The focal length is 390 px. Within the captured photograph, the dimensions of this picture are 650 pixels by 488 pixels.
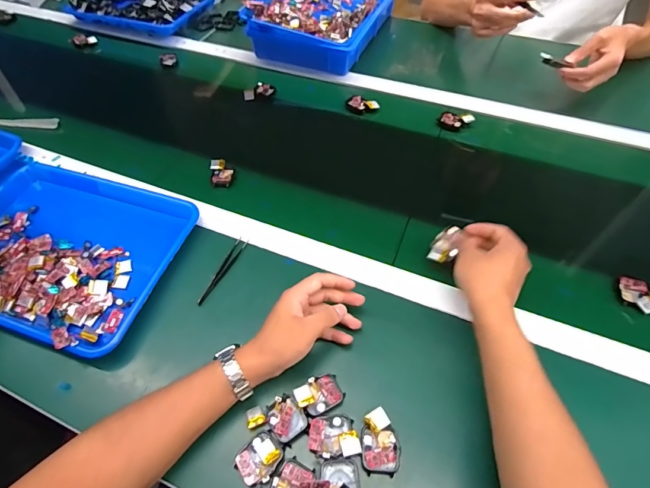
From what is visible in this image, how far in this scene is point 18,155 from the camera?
64.2 centimetres

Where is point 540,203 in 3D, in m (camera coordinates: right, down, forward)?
(0.608, -0.113, 1.147)

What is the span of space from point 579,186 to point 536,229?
0.153 meters

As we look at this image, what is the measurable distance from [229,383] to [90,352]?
18.0 cm

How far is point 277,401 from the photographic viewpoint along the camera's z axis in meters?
0.425

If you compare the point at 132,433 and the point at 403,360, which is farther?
the point at 403,360

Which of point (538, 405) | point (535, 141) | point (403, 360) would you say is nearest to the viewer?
point (538, 405)

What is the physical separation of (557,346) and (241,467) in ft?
1.278

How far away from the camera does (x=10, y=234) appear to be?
54.4cm

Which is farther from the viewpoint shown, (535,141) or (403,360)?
(535,141)

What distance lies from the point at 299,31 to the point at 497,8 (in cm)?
36.2

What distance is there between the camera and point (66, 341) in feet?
1.425

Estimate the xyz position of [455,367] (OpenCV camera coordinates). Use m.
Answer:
(0.151, 0.144, 0.464)

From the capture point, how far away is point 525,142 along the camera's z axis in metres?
0.887

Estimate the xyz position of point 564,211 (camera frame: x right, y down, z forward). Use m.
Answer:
(0.655, -0.090, 1.114)

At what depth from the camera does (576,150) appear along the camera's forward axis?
0.850 metres

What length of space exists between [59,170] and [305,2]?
2.067 feet

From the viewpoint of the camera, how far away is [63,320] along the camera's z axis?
46.6cm

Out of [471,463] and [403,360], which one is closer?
[471,463]

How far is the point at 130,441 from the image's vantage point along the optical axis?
1.172ft

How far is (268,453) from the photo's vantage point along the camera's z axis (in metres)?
0.395

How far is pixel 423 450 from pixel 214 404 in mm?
227

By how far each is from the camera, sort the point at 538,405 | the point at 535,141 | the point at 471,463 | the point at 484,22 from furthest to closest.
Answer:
the point at 535,141
the point at 484,22
the point at 471,463
the point at 538,405
